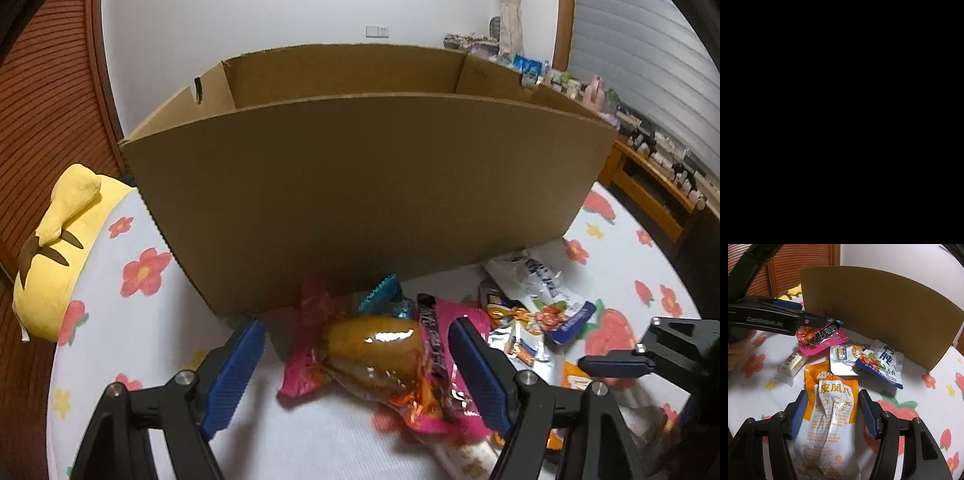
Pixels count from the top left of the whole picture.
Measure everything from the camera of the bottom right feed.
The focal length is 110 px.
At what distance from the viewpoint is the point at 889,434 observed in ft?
0.186

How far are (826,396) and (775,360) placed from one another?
0.359 ft

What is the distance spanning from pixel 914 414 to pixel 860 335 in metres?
0.158

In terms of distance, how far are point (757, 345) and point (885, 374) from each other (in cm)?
23.2

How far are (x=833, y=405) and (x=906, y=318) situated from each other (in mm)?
145

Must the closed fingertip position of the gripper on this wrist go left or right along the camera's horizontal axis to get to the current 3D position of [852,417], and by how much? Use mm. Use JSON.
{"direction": "right", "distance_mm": 22}

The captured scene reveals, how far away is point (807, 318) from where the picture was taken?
116 mm

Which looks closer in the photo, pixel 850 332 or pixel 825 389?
pixel 825 389

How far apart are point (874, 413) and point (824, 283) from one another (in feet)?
0.684

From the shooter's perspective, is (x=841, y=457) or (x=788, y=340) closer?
(x=841, y=457)

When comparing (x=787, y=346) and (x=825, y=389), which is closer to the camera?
(x=825, y=389)

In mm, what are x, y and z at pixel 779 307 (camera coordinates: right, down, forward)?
(-65, -56, 89)

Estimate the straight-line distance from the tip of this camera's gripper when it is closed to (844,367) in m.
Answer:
0.034

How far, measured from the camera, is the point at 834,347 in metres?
0.150

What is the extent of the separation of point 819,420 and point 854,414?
0.036m

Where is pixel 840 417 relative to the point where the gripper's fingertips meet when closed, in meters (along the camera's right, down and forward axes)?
(0.009, 0.014, -0.030)

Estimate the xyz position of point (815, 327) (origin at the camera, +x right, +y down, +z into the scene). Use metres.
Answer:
(-0.040, -0.047, 0.139)

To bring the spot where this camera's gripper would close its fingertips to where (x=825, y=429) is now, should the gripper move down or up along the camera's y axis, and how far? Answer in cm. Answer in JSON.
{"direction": "down", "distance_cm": 2.6}

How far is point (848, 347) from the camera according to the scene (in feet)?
0.487

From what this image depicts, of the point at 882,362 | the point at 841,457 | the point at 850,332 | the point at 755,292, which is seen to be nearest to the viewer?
the point at 841,457

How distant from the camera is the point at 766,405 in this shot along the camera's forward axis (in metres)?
0.103

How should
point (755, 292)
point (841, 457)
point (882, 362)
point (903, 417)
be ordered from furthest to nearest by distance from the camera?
point (755, 292) → point (882, 362) → point (903, 417) → point (841, 457)

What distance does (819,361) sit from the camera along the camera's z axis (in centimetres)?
15.6

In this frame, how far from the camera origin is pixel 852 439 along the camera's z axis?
3.63 inches

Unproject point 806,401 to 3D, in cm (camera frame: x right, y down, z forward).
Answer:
(-4.0, 4.0, 10.4)

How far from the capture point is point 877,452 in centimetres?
8.3

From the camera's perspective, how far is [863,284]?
5.25 inches
